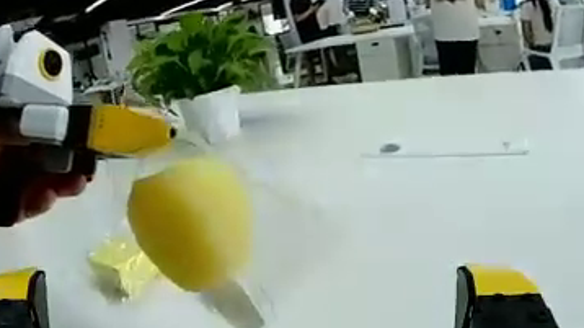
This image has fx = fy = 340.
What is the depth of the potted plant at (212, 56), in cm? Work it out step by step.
Physical size ≈ 25.5 cm
Edge pixels: (176, 105), (240, 20)
Apparent size = √((240 - 176)² + (105 - 20)²) = 106 px
Depth = focal length × physical size / apparent size = 340 × 25.5 / 106 = 81.8 cm
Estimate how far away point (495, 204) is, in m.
0.33
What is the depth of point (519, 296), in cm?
6.5
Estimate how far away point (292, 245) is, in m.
0.38
